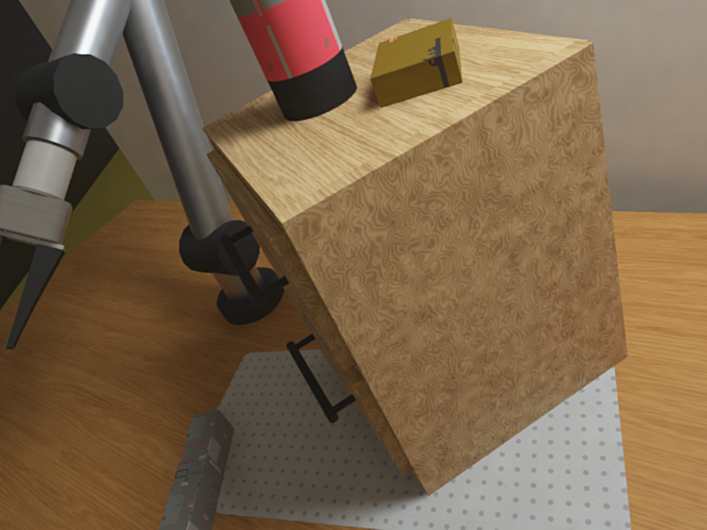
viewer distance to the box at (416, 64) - 17 inches
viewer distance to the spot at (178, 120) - 31 inches
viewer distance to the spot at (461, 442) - 22 inches
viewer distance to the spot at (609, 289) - 21 inches
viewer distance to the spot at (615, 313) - 22 inches
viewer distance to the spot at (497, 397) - 21 inches
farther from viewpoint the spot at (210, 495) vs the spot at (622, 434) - the spot at (210, 495)
